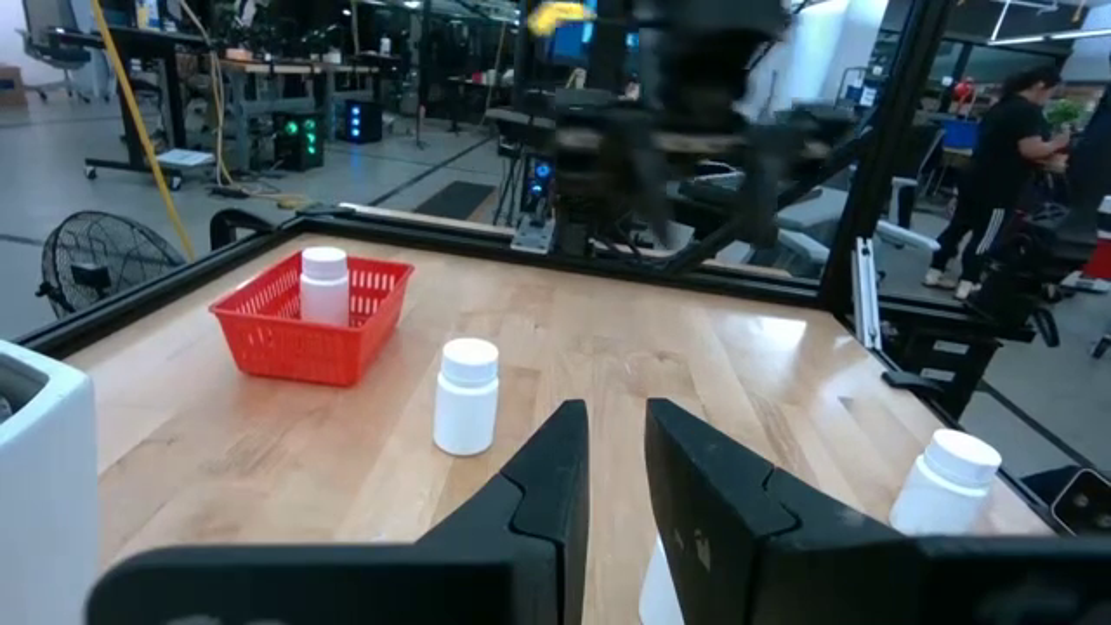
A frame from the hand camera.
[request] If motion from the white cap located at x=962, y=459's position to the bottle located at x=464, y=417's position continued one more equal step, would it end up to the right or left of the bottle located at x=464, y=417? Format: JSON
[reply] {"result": "left"}
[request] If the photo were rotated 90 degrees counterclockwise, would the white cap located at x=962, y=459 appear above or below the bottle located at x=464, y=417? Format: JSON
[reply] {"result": "above"}
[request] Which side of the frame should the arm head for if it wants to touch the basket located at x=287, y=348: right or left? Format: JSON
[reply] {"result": "left"}
